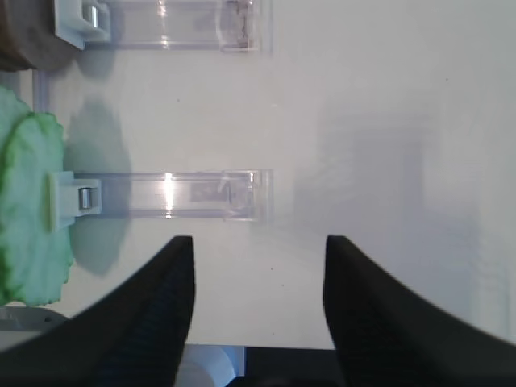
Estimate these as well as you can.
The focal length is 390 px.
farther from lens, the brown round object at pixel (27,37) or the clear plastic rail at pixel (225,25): the clear plastic rail
